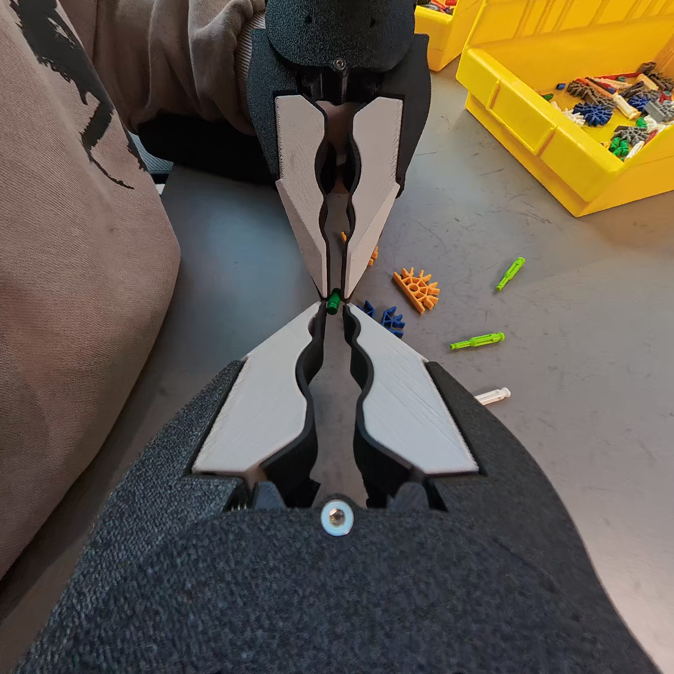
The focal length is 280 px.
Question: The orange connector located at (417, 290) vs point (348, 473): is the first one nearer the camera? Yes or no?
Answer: no

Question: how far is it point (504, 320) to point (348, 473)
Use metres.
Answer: 0.150 m

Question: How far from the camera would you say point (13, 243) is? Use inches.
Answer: 4.4 in

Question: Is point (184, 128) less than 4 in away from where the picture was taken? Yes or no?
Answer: no

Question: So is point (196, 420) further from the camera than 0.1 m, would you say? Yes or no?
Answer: no

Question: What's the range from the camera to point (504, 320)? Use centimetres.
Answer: 20.2 cm

